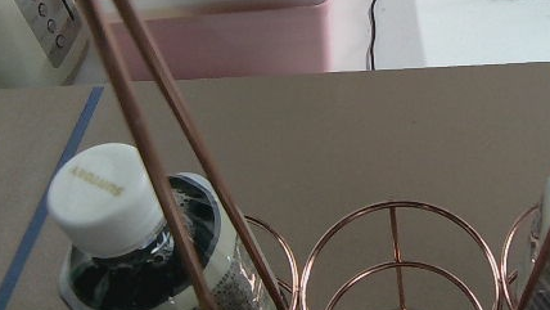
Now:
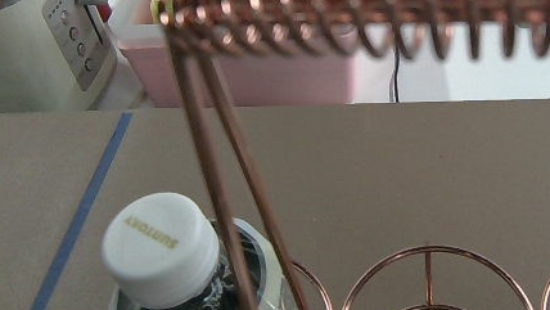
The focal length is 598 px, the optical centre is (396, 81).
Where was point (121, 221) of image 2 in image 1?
[67, 171]
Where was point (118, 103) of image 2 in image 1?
[91, 79]
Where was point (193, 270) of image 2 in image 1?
[140, 218]
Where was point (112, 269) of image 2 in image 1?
[57, 217]
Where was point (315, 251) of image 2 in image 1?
[288, 216]
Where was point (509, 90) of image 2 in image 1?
[485, 58]
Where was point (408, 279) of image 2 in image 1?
[380, 241]
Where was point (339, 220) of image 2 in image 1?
[312, 186]
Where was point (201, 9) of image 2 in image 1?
out of view
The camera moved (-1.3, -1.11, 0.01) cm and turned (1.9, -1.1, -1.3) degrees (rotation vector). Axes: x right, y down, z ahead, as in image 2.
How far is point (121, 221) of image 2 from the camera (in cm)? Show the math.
In image 1: (67, 171)
Lens distortion: small
Corrected for the turn = (67, 171) rotated by (-1.9, 1.1, 1.3) degrees = (78, 183)
Disparity in x = 78 - 121 = -43 px
Pixels from centre = 78 - 396 = -318 px
Depth = (focal length * move right - pixels from centre * move ahead) / disparity = (598 * (-1.3) - (-318) * 0.01) / (-43) = (-777.4 - (-3.18)) / (-43) = -774.22 / (-43) = 18.0 cm
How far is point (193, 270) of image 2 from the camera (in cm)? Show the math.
In image 1: (140, 218)
Lens distortion: small
Corrected for the turn = (140, 218) rotated by (-1.9, 1.1, 1.3) degrees = (148, 232)
Disparity in x = 148 - 193 = -45 px
Pixels from centre = 148 - 396 = -248 px
Depth = (focal length * move right - pixels from centre * move ahead) / disparity = (598 * (-1.3) - (-248) * 0.01) / (-45) = (-777.4 - (-2.48)) / (-45) = -774.92 / (-45) = 17.2 cm
